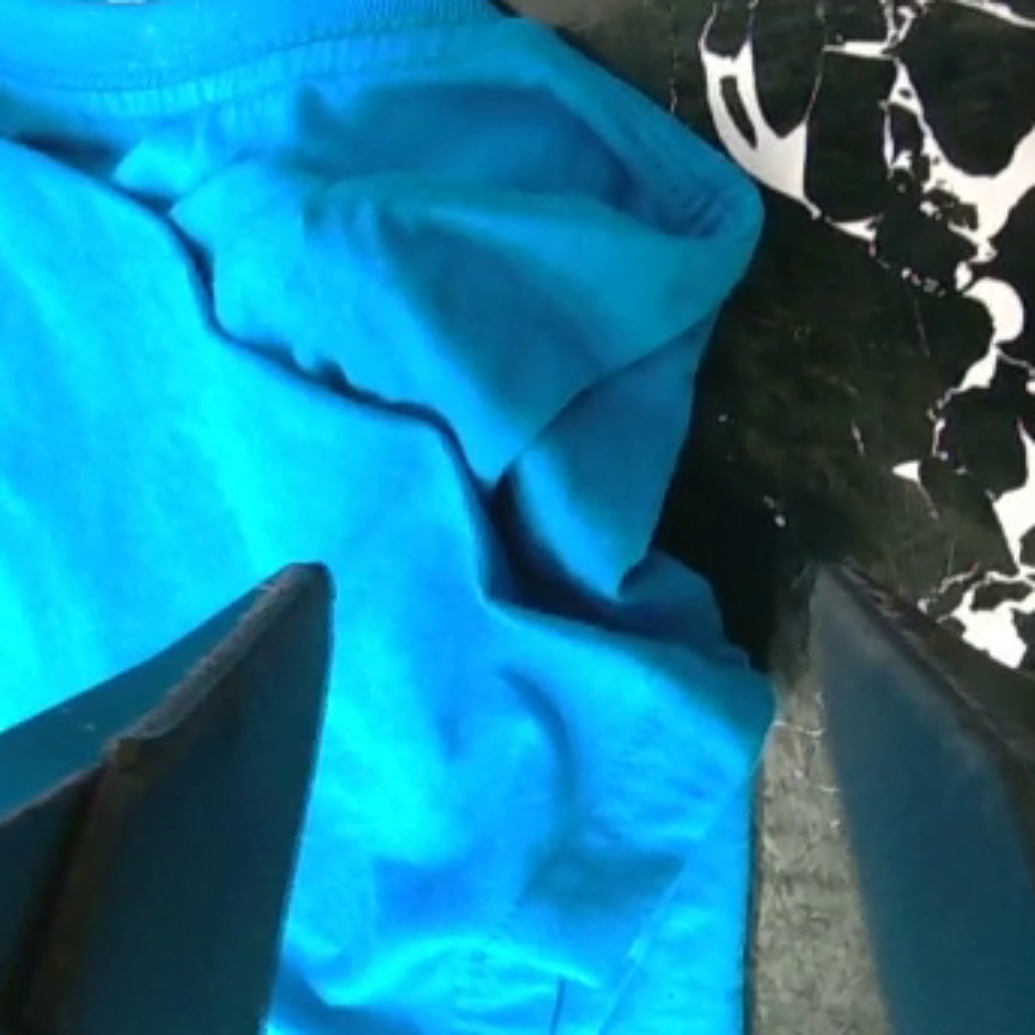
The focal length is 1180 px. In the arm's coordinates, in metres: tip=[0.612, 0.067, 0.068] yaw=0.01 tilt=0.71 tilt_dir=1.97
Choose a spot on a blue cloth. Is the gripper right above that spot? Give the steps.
Blue cloth: at (91, 314)
Where the gripper would land: (627, 531)
Error right in the image ≈ -0.097 m
Error up in the image ≈ 0.029 m
Image right, in the arm's axes = (cos(yaw), sin(yaw)) = (cos(0.01), sin(0.01)) = (1.000, 0.010)
Image up, in the arm's axes = (-sin(yaw), cos(yaw)) = (-0.010, 1.000)
Move = error right × image right + error up × image up = -0.097 × (1.000, 0.010) + 0.029 × (-0.010, 1.000) = (-0.097, 0.028) m
New position = tip + move = (0.612, 0.067) + (-0.097, 0.028) = (0.515, 0.095) m
Length of the move = √((-0.097)² + 0.028²) = 0.101 m
Lined up (within 0.02 m)? 0.101 ≥ 0.02, so no
